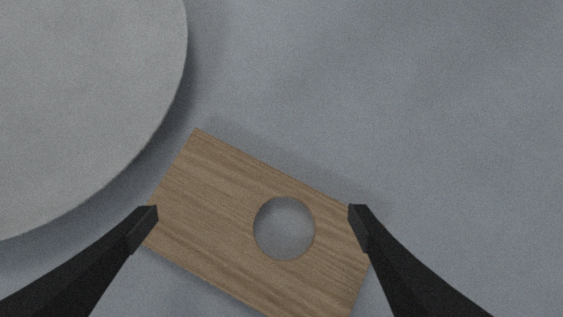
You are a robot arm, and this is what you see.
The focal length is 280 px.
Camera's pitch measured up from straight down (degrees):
14 degrees
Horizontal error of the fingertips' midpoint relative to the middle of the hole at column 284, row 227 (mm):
17 millimeters
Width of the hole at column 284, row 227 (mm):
35 millimeters
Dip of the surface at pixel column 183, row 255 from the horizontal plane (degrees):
0 degrees
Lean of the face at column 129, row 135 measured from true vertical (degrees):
72 degrees
